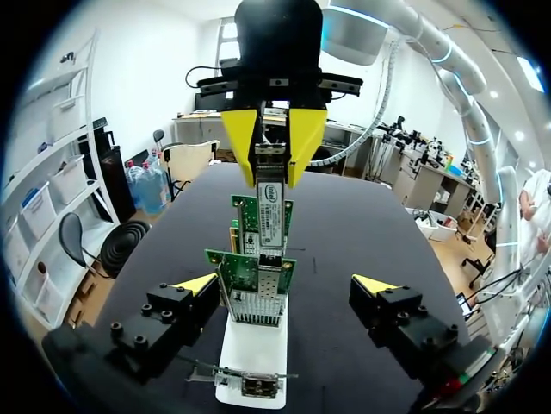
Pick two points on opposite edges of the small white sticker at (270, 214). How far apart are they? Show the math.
Actual span ≈ 1.5 cm
Edges: (258, 214), (281, 214)
Apparent span = 281 - 258 = 23 px
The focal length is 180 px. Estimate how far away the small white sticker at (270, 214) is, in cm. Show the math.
Distance = focal length * actual span / apparent span = 180 * 1.5 / 23 = 11.7 cm
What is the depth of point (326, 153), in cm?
254.2
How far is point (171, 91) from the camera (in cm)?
184.1
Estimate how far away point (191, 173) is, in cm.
130.1
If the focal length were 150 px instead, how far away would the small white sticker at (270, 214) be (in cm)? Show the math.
Distance = focal length * actual span / apparent span = 150 * 1.5 / 23 = 9.8 cm
